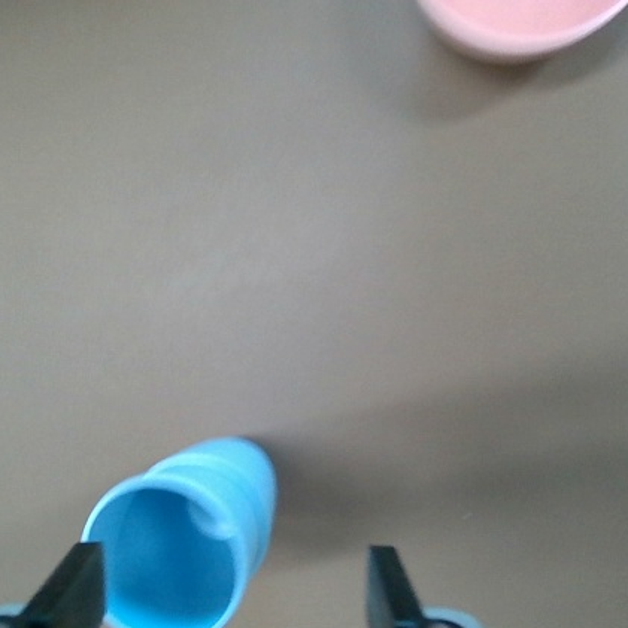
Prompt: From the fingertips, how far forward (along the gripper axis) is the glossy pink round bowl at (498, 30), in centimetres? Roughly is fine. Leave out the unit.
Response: 19

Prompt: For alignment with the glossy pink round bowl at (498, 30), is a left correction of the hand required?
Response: Nope

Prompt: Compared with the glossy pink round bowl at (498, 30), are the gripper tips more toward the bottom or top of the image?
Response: Bottom

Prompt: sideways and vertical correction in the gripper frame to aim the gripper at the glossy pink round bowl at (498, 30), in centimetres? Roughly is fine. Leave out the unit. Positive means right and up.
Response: [14, 23]

